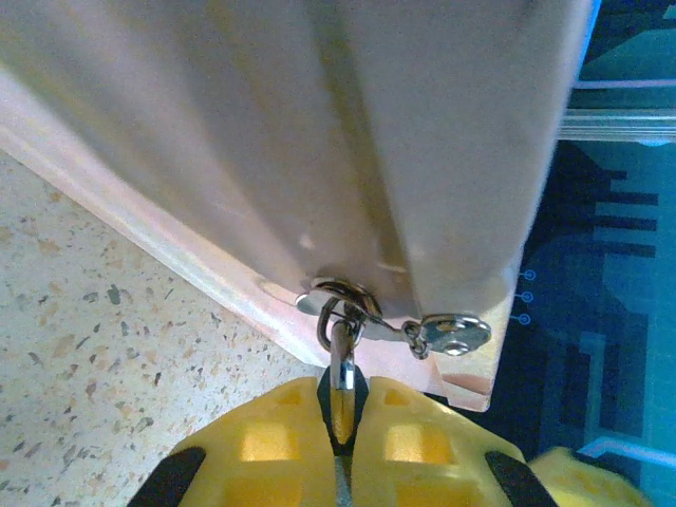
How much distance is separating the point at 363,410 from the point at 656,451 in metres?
0.692

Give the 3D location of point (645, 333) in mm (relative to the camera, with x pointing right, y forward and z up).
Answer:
(455, 600, -119)

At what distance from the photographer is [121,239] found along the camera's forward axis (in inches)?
3.79

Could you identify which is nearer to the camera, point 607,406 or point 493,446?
point 493,446

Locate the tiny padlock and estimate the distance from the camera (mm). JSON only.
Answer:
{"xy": [344, 407], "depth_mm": 75}

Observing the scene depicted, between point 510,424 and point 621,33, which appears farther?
point 510,424

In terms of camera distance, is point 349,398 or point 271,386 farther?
point 271,386

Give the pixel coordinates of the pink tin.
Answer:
(423, 137)

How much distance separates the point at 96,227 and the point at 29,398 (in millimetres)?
37

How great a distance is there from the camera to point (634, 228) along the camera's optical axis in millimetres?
646

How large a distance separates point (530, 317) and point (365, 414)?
0.662m

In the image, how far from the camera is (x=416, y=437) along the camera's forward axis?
70 millimetres

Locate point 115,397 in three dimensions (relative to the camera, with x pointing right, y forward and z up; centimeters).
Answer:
(-5.5, 10.0, -3.6)

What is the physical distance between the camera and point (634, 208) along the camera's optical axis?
0.654m

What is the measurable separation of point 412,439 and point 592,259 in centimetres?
70.3

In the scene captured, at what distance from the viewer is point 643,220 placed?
644 mm

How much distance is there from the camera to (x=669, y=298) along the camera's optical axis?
0.604 metres

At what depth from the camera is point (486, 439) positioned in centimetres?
6.5

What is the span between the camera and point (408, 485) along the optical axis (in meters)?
0.057
